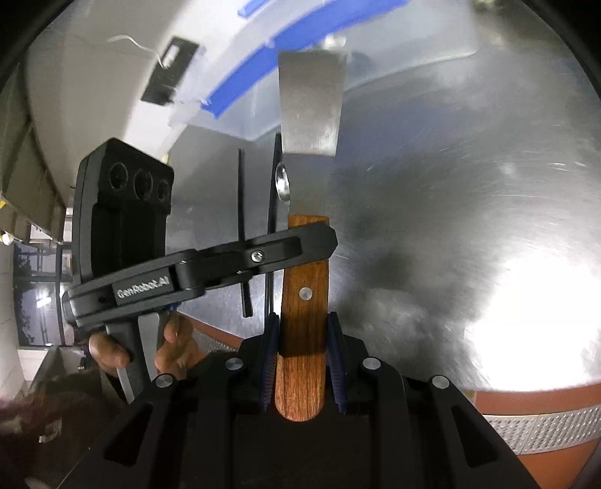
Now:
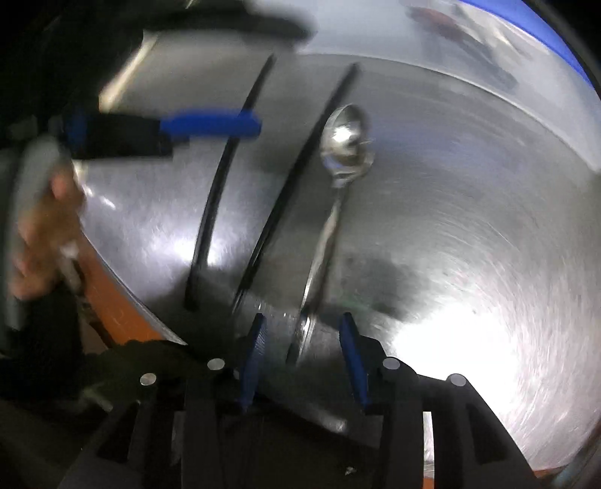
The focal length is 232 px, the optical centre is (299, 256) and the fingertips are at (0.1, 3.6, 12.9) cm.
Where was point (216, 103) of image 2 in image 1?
[224, 192]
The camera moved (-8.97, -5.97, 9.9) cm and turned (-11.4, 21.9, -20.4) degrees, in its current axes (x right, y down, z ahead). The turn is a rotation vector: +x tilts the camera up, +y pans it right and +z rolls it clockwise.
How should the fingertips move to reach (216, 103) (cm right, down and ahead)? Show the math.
Same point in image 1: (224, 192)
Lens distortion: too large to triangulate
Depth by eye: about 20.5 cm
Right of the camera: about -9.2 cm
Down from the camera: about -17.0 cm
From the fingertips = (right, down, depth) - fingertips = (-9.2, -17.0, 20.5) - (0.1, 3.6, 12.9) = (-9.3, -20.6, 7.6) cm
Between the fingers? no
